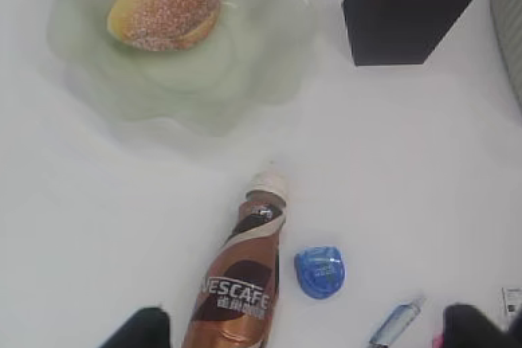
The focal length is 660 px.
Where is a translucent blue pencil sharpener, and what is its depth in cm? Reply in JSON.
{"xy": [318, 265], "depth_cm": 51.9}
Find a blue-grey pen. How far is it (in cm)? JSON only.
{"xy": [403, 315], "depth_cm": 53.3}
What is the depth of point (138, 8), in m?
0.522
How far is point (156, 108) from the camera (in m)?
0.539
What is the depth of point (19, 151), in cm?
52.3
